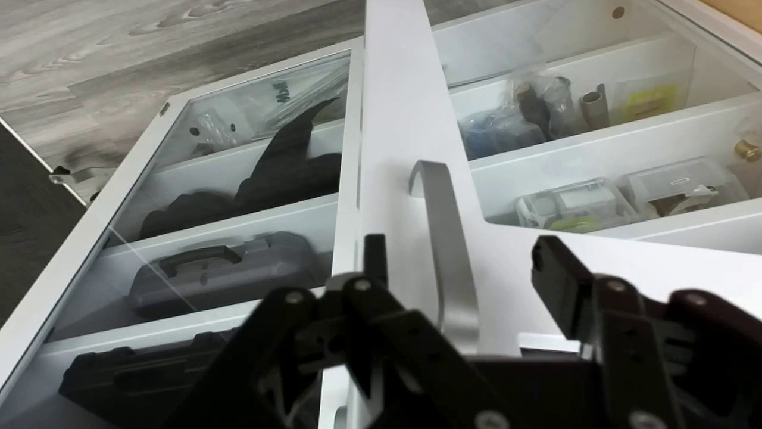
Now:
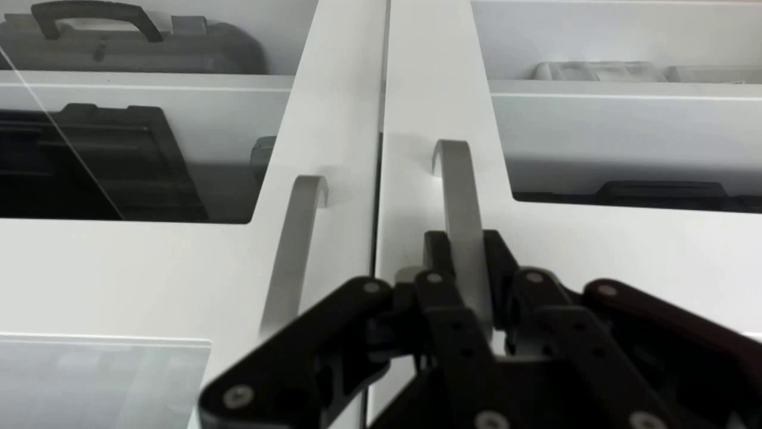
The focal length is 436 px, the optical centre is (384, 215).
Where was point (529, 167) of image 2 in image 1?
hidden
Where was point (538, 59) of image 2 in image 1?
[515, 194]
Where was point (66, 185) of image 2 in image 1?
hidden
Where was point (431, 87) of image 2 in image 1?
hidden
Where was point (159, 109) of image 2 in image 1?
hidden
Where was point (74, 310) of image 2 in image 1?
out of view
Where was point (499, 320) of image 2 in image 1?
on the gripper
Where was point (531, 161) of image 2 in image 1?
hidden
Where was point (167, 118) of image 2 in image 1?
hidden
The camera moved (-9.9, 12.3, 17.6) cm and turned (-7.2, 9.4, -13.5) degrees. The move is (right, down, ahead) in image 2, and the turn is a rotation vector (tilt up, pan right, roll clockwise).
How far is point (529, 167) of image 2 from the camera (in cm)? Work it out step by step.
In image 1: hidden, so can't triangulate
Estimated depth ≈ 45.9 cm
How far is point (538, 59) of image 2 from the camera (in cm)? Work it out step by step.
In image 1: (515, 194)
Lens distortion: small
With the camera's turn undone = (515, 194) rotated by (7.2, -9.4, 13.5) degrees = (449, 163)
Shift in y = 163 - 59 = 104 px
Pixels from centre = 163 - 215 = -52 px
Depth = (focal length · move down - pixels from centre · move ahead) / shift = (436 · 12.3 - (-52) · 17.6) / 104 = (5362.8 - (-915.2)) / 104 = 6278 / 104 = 60.4 cm
